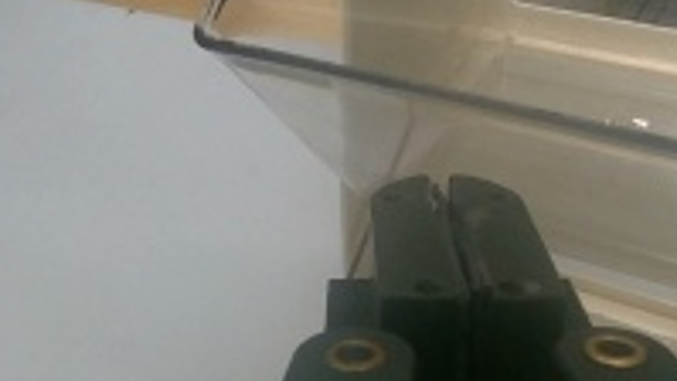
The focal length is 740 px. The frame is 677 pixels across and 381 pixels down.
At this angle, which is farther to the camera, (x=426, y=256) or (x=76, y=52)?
(x=76, y=52)

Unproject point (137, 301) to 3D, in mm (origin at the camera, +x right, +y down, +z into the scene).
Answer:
(-98, 55, 370)

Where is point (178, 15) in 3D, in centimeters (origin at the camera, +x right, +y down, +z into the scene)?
(-12.5, -13.7, 60.3)

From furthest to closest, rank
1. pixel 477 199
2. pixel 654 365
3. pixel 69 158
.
pixel 69 158 → pixel 477 199 → pixel 654 365

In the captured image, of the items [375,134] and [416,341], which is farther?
[375,134]

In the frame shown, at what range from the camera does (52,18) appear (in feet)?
1.962

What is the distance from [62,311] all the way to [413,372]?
33.3 cm

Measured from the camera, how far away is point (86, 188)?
17.30 inches

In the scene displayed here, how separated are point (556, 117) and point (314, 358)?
0.058 metres

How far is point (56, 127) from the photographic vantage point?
19.26 inches

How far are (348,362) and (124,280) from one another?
325 mm

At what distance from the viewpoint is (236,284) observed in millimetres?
369

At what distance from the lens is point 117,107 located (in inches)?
19.59

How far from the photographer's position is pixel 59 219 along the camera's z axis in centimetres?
42.3

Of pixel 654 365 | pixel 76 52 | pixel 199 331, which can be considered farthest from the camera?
pixel 76 52

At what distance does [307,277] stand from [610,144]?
0.881ft

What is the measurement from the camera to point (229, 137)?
0.458 meters

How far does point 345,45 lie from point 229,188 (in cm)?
24.3

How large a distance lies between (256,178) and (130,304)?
102mm

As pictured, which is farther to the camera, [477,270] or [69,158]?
[69,158]

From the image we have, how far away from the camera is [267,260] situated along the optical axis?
1.240 ft

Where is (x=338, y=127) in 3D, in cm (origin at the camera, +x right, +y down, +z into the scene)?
(0.0, -1.3, 15.3)

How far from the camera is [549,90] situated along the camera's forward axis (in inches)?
9.34
